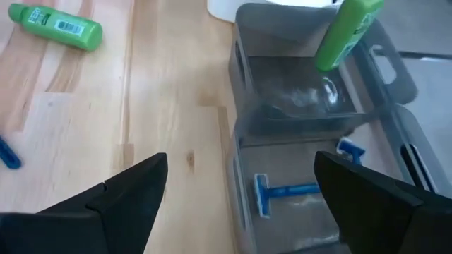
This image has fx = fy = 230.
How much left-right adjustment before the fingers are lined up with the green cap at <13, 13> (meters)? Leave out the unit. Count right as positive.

-0.262

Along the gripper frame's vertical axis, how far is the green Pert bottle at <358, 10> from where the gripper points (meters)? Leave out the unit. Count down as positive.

-0.077

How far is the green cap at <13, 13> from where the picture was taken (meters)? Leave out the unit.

0.271

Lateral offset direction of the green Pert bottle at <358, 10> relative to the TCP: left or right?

right

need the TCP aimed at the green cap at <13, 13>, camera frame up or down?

up

